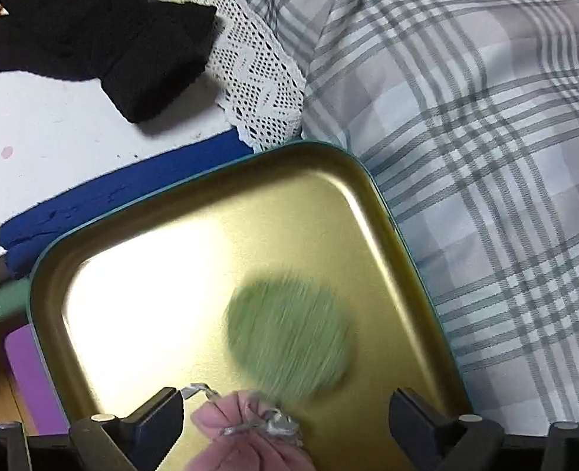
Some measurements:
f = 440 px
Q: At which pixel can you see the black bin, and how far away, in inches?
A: Not visible.
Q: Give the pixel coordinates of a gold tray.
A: (143, 286)
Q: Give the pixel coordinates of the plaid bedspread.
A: (490, 85)
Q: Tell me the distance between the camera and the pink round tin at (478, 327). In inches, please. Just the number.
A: No pink round tin in this image.
